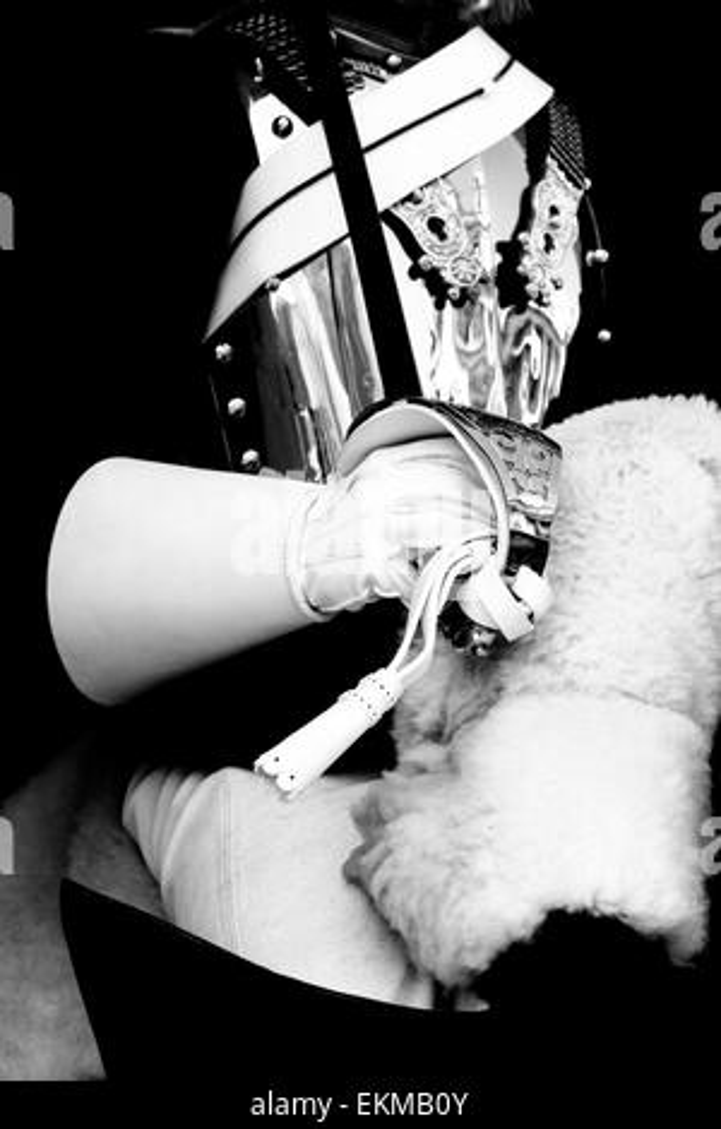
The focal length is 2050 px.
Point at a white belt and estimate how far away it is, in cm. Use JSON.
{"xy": [392, 154], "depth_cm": 163.2}
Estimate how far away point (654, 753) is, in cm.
127.1
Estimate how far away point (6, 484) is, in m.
1.457
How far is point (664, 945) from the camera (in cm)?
123.0
